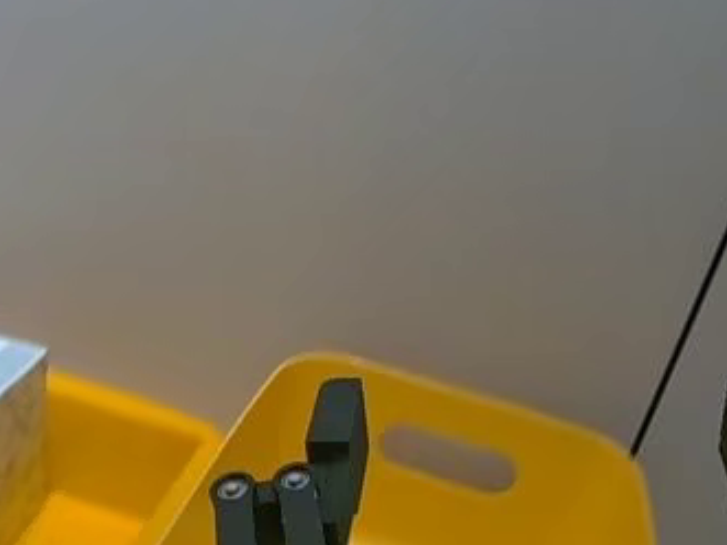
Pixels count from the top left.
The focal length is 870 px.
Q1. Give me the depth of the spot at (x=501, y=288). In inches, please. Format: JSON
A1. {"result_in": 18.2}

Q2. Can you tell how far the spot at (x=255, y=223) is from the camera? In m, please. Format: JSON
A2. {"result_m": 0.486}

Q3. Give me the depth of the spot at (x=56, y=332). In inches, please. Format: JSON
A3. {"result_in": 21.7}

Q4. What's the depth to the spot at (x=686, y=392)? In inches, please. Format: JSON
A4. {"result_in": 18.1}

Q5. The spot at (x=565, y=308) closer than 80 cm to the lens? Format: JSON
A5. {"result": true}

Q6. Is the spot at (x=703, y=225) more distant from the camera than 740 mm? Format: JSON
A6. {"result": false}

